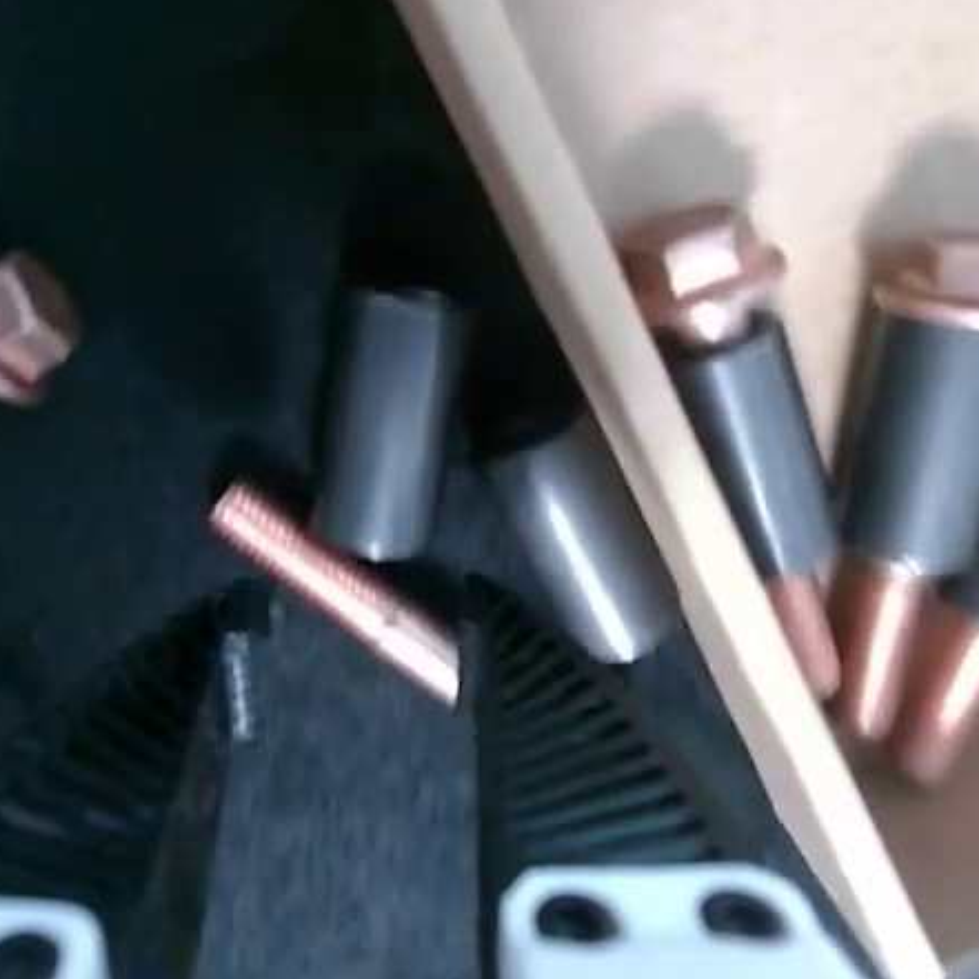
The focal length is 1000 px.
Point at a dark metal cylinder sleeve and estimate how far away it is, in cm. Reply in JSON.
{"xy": [400, 338], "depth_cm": 12.5}
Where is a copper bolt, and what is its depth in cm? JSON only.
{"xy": [416, 644], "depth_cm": 15.1}
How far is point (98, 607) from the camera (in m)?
0.158
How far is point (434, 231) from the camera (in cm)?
14.3
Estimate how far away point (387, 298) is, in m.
0.125
